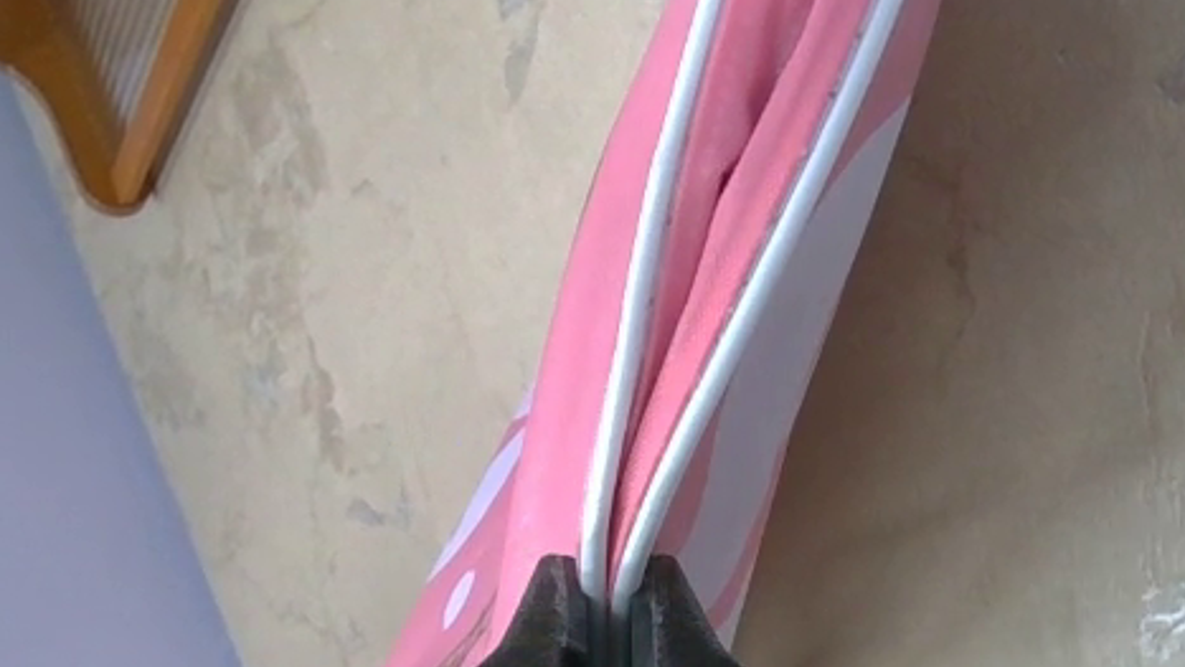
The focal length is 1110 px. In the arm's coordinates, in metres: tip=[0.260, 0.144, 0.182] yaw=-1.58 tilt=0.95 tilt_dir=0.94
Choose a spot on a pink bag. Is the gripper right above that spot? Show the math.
Pink bag: pixel (630, 478)
Going straight down, the gripper lands at: (1176, 335)
Offset right in the picture ≈ 0.010 m, ignoring height (the point only appears left of the landing spot because of the viewpoint)
Offset up in the picture ≈ 0.020 m, ignoring height (the point only appears below the landing spot because of the viewpoint)
Picture right, in the arm's axes = (cos(yaw), sin(yaw)) = (cos(-1.58), sin(-1.58)) = (-0.009, -1.000)
Picture up, in the arm's axes = (-sin(yaw), cos(yaw)) = (1.000, -0.009)
Move = offset right * picture right + offset up * picture up = 0.010 * (-0.009, -1.000) + 0.020 * (1.000, -0.009) = (0.020, -0.010) m
Target = tip + move = (0.260, 0.144) + (0.020, -0.010) = (0.280, 0.134) m
Distance to move = sqrt(0.020^2 + (-0.010)^2) = 0.022 m
Lined up (within 0.02 m)? 0.022 >= 0.02, so no
